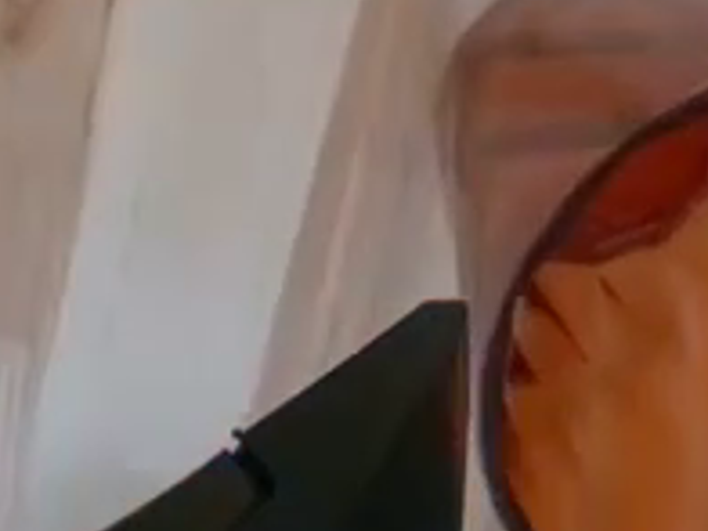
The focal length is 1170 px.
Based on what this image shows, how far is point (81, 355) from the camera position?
10.44 inches

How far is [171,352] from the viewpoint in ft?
0.88

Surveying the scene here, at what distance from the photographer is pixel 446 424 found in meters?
0.09

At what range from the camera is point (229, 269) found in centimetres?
26.0

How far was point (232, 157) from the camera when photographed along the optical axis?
249 millimetres

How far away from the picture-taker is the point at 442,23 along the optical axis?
24.1 centimetres

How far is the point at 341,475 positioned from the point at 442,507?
0.02m

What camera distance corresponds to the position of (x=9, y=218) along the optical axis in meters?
0.25

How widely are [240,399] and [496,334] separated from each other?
0.468ft

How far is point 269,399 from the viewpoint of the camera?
0.28m

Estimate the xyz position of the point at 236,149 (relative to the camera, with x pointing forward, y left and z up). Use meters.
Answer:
(0.248, 0.023, 0.024)

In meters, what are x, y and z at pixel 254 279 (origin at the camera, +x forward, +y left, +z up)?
(0.262, 0.020, -0.003)

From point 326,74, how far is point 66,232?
62 millimetres

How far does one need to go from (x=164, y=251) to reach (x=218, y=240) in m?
0.01

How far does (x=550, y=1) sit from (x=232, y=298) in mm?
94

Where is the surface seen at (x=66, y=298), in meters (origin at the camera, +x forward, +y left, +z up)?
(0.259, 0.059, -0.006)

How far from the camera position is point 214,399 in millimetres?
274
